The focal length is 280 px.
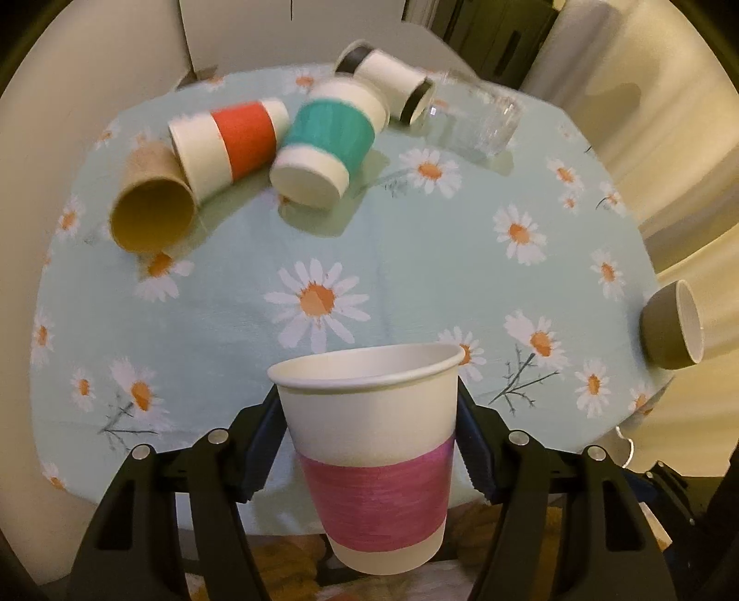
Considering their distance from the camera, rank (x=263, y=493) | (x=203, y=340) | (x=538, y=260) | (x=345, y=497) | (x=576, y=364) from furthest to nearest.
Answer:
(x=538, y=260), (x=576, y=364), (x=203, y=340), (x=263, y=493), (x=345, y=497)

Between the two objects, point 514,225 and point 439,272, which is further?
point 514,225

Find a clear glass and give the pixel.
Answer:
(481, 120)

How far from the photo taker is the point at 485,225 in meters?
0.23

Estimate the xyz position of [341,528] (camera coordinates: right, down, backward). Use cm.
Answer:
(-1.0, 7.4, -7.5)

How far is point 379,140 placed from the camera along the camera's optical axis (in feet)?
0.79

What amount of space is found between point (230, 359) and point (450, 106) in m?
0.29

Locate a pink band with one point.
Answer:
(378, 505)

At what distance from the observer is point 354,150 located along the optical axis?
0.18 metres

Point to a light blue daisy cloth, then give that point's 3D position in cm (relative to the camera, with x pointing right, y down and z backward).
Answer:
[370, 259], at (-0.1, -3.5, -20.1)

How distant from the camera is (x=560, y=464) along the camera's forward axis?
0.06 metres

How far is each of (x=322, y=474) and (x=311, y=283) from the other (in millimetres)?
134

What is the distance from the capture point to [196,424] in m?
0.15

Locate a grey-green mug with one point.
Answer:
(670, 328)

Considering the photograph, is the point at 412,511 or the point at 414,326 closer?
the point at 412,511

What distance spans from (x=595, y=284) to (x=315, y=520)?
12.74 inches

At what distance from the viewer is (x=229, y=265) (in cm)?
18.6

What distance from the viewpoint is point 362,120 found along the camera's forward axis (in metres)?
0.17

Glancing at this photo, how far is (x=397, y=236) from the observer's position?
21.0 centimetres

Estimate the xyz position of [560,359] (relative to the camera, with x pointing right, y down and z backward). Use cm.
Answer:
(15.8, 4.2, -19.8)

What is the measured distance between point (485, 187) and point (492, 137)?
0.190 feet
